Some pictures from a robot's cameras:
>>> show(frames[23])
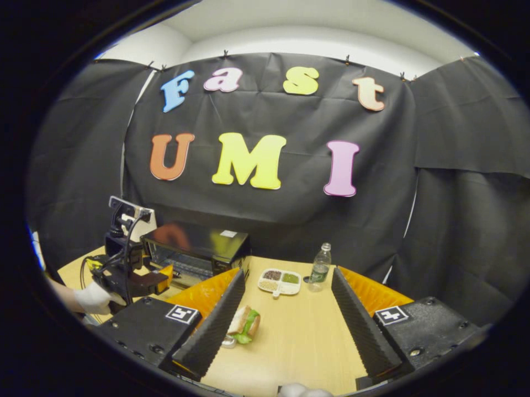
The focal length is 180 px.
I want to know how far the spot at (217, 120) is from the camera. 32.9 inches
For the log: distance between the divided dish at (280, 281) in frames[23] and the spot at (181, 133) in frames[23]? 38.3 inches
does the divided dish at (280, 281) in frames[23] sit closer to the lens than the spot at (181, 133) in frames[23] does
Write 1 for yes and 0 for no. 1
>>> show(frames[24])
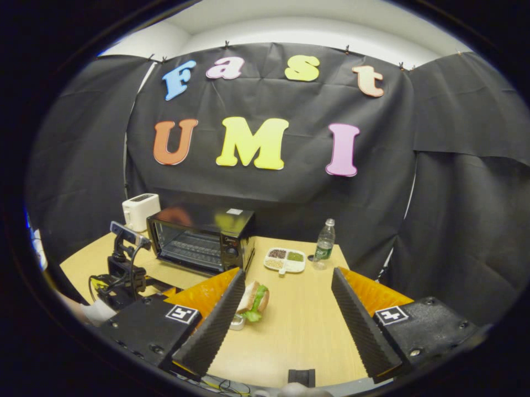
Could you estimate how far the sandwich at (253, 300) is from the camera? 13.9 inches
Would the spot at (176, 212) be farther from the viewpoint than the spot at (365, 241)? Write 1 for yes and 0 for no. 0
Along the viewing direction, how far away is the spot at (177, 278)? 18.9 inches
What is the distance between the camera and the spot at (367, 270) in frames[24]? 34.2 inches
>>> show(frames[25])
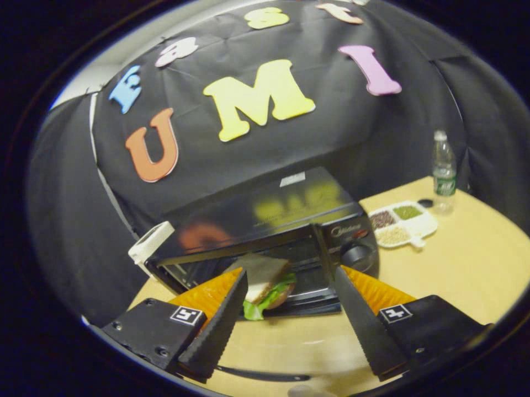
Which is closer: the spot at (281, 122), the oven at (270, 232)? The oven at (270, 232)
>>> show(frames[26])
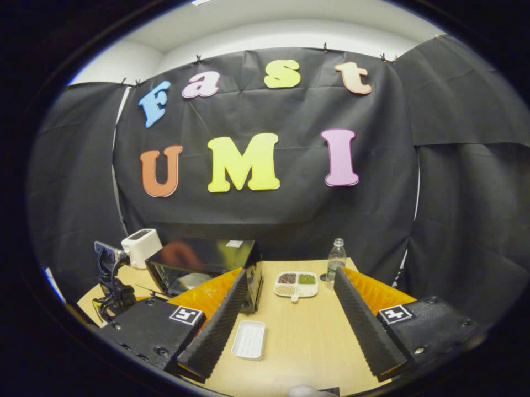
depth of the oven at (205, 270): 16.1 inches
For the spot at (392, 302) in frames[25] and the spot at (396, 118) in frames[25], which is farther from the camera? The spot at (396, 118) in frames[25]
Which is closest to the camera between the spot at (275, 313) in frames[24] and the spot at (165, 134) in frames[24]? The spot at (275, 313) in frames[24]
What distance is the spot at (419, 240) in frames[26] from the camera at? 24.8 inches
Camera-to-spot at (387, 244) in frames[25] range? 11.6 inches
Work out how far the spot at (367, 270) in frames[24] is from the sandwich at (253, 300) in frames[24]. 34.0 inches
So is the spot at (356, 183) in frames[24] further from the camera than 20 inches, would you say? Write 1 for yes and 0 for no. 1
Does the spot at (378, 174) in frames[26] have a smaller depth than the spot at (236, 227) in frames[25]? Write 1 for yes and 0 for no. 0
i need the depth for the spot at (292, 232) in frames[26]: 31.5 inches
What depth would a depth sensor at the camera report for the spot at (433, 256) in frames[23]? 18.6 inches
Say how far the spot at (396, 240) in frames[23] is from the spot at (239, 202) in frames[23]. 34.7 inches
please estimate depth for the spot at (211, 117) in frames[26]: 30.8 inches
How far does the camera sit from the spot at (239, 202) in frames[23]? 34.1 inches
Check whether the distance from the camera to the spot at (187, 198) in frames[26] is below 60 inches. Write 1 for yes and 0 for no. 1
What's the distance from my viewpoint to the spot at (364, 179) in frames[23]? 29.6 inches
